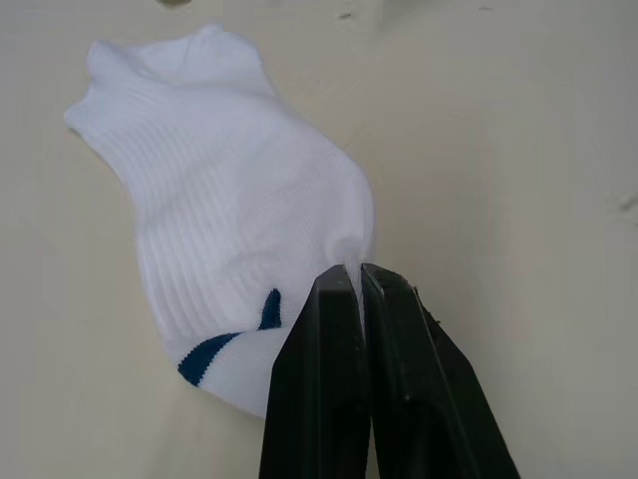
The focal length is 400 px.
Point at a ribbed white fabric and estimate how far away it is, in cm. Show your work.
Pixel: (249, 202)
Opposite edges: (136, 247), (345, 156)
Span in the image = √((345 - 136)² + (247 - 156)²) = 228 px
Real span ≈ 8.1 cm
Distance = focal length · real span / span in the image = 400 · 8.1 / 228 = 14.2 cm
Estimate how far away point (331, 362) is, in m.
0.061
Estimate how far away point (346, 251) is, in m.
0.108
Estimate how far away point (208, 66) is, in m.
0.192
